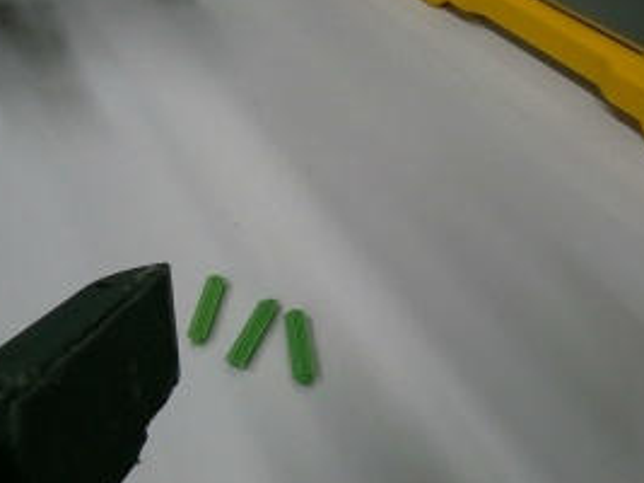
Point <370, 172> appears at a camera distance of 21.7 centimeters.
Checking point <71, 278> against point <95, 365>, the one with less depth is point <95, 365>.
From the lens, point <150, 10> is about 32.5 centimeters away.
